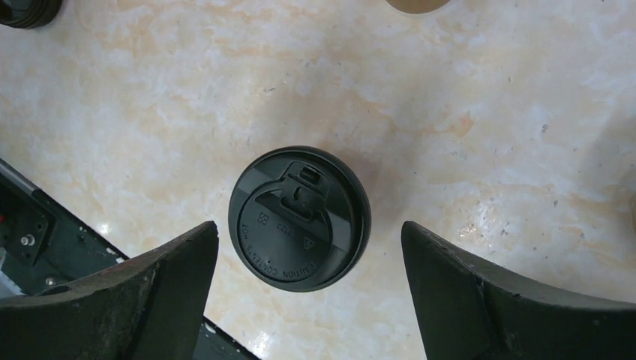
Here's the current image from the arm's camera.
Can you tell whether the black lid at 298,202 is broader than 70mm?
Yes.

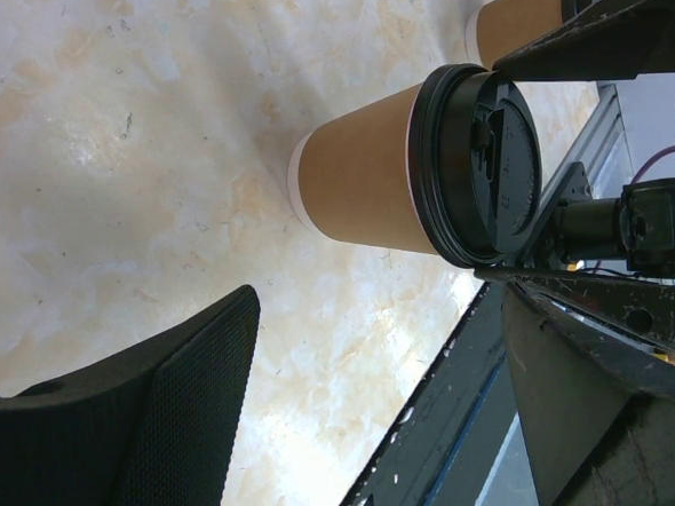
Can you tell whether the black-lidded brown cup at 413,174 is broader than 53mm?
Yes.

